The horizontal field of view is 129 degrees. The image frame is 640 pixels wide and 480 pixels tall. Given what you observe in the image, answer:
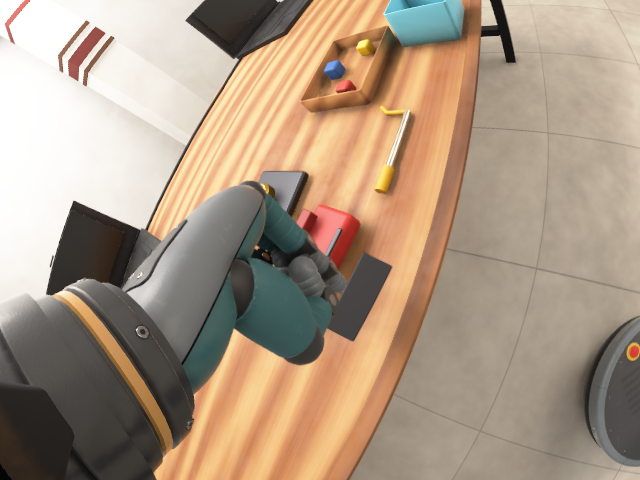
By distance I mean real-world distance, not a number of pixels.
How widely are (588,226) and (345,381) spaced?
102.8 cm

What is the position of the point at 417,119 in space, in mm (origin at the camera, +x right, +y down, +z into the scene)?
(154, -190, 404)

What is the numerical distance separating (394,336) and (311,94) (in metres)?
0.514

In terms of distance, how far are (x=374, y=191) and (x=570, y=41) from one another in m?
1.713

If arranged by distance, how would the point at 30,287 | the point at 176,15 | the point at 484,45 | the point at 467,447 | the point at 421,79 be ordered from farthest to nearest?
the point at 176,15, the point at 30,287, the point at 484,45, the point at 467,447, the point at 421,79

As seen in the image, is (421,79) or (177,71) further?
(177,71)

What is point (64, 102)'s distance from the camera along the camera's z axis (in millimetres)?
1468

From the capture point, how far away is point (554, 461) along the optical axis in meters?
0.498

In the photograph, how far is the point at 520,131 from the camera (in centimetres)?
96.5

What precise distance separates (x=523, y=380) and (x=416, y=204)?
821 millimetres

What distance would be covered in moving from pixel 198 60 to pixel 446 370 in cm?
312.8

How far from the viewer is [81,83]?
5.017 ft

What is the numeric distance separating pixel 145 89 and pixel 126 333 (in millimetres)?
2302

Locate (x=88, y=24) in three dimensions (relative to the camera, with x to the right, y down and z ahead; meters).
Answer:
(-1.645, -1.531, 1.115)

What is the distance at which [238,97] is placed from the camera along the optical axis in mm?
901

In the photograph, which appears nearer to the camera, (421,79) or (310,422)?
(310,422)

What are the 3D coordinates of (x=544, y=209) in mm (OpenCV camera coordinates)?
(838, -114, 830)

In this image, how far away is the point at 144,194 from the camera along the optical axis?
7.293 feet

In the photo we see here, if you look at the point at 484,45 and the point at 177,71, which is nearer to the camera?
the point at 484,45

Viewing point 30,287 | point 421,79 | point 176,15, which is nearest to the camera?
point 421,79

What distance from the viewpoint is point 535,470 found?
1.719 feet

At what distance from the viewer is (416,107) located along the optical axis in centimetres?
41.3

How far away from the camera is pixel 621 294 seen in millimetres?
556
